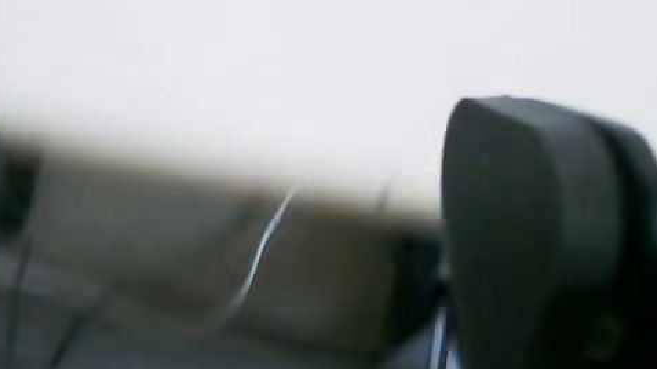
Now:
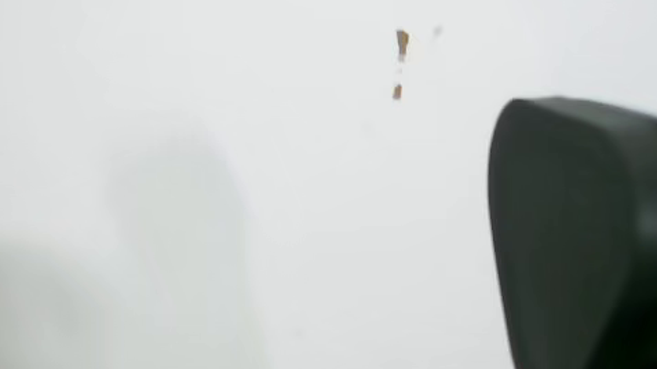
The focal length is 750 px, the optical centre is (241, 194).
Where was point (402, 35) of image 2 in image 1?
out of view
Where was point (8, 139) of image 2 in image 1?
out of view
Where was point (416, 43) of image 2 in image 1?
out of view
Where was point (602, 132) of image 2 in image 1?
on the gripper
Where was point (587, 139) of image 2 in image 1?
on the gripper
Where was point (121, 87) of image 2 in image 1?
out of view
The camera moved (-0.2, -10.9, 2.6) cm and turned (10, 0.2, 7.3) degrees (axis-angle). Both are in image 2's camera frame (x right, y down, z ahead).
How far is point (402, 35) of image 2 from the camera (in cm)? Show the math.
Match in image 1: out of view, so can't triangulate
Depth ≈ 21.3 cm
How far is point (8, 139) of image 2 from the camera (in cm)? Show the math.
Match in image 1: out of view, so can't triangulate
Depth ≈ 21.5 cm
